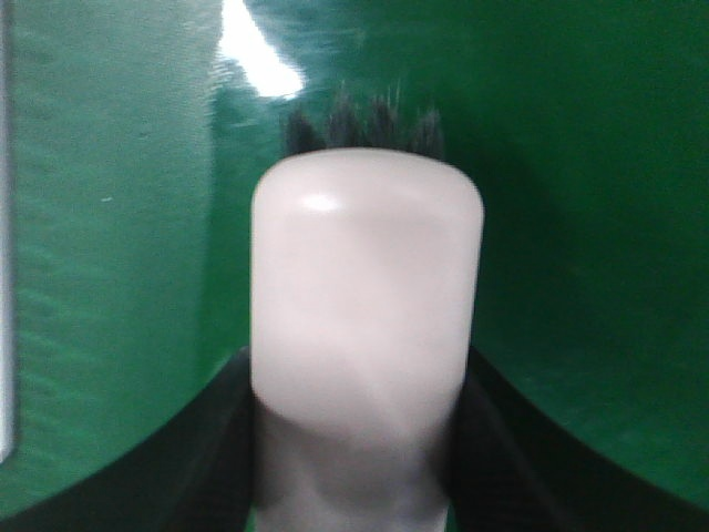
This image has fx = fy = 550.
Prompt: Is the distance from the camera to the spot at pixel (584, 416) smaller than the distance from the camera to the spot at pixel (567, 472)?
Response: nope

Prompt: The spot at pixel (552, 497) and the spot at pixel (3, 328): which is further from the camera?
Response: the spot at pixel (3, 328)

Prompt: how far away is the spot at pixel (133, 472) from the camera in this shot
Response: 7.0 cm

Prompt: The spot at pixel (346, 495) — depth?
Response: 10.0 cm

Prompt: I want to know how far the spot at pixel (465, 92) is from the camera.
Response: 18.3 cm

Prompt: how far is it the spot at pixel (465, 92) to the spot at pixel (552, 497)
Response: 14.4 cm

